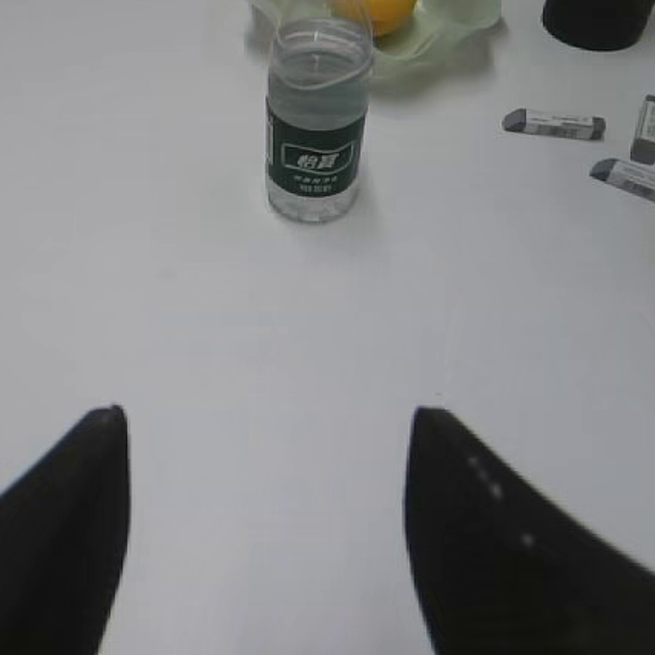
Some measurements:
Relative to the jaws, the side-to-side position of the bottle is 0.033 metres right.
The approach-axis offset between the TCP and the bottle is 0.315 metres.
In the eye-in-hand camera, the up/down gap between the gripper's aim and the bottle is 0.007 metres up.
